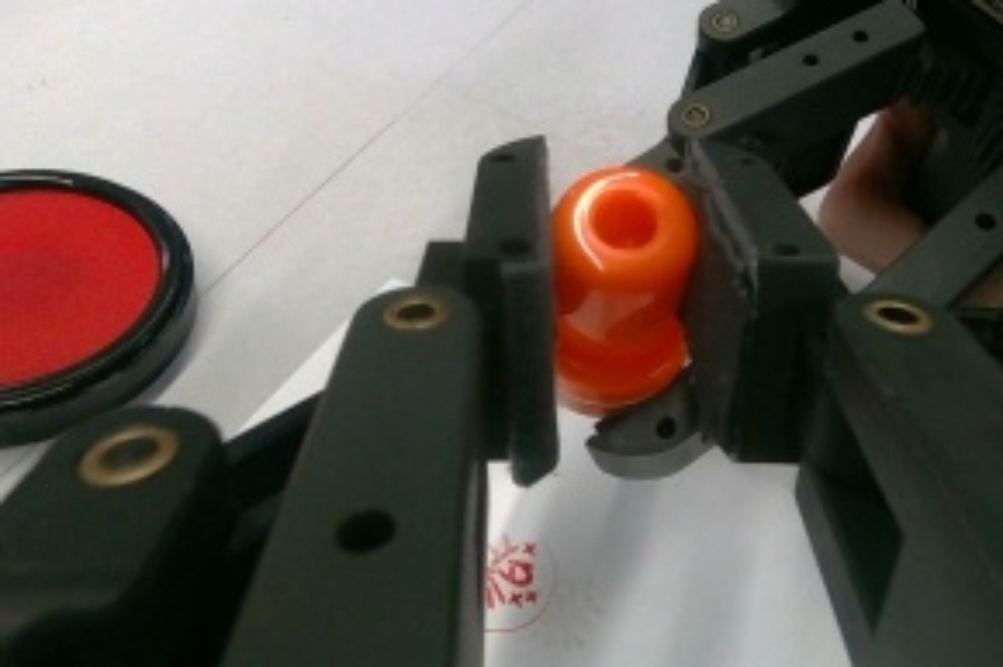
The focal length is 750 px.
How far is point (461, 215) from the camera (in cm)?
22.4
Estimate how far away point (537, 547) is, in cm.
16.2
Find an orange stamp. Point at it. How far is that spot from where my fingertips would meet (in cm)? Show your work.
Where the fingertips would meet: at (597, 244), depth ≈ 10.8 cm
Orange stamp: at (620, 288), depth ≈ 9.5 cm
Forward = object depth − fingertip depth = 9.5 − 10.8 = -1.3 cm
Right of the fingertips ≈ 0.2 cm
Down from the fingertips ≈ 0.6 cm
Total distance = √(forward² + right² + down²) = √((-1.3)² + 0.2² + 0.6²) = 1.4 cm
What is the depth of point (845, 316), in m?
0.072
